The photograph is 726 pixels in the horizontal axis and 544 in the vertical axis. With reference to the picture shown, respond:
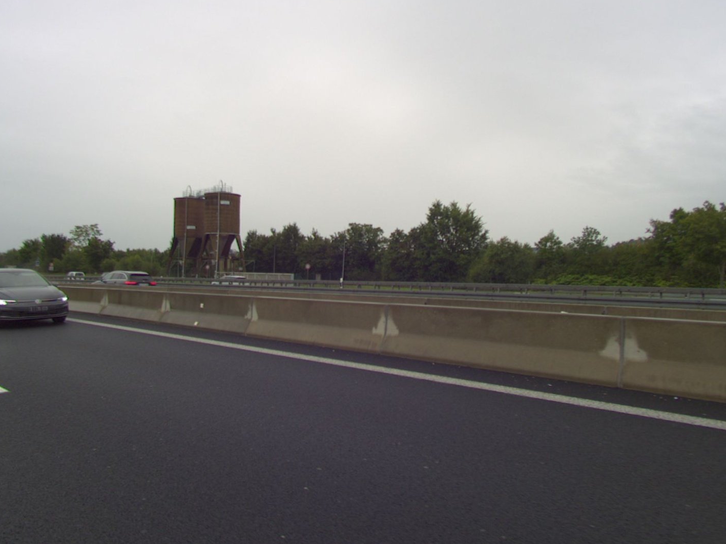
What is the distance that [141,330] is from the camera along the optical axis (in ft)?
39.3

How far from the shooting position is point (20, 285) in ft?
43.1

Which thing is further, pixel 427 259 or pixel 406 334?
pixel 427 259

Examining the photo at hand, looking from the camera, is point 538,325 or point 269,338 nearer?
point 538,325

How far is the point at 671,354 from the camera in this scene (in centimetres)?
605

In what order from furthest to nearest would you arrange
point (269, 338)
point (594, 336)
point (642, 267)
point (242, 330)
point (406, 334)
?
1. point (642, 267)
2. point (242, 330)
3. point (269, 338)
4. point (406, 334)
5. point (594, 336)

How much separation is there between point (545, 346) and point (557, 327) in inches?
11.3

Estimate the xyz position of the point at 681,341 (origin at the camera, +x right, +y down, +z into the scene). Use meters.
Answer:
(3.57, 0.76, 5.98)

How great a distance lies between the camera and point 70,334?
36.8ft

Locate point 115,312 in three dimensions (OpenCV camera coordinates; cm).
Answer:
(-716, 114, 1441)

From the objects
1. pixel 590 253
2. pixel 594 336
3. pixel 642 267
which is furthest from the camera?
pixel 590 253

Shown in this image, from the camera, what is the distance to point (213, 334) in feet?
36.3

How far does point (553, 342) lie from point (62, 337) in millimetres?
9891

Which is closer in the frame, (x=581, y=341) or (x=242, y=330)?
(x=581, y=341)

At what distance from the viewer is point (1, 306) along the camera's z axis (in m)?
12.9

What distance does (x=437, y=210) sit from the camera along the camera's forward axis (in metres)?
72.7

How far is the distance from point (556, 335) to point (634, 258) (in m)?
71.9

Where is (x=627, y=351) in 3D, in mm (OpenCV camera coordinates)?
(3155, 919, 6335)

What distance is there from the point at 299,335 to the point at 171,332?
364 cm

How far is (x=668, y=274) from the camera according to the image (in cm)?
6681

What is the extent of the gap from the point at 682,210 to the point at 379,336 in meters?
71.9

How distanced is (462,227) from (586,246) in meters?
21.3

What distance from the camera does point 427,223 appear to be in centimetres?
6993
